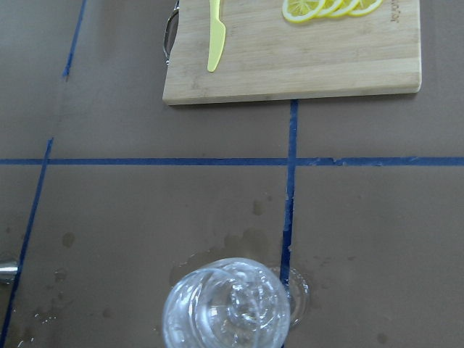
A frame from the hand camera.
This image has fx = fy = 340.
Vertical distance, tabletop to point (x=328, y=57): 17 millimeters
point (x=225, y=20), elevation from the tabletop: 18 millimeters
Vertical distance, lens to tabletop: 396 millimeters
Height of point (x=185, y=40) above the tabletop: 18 millimeters
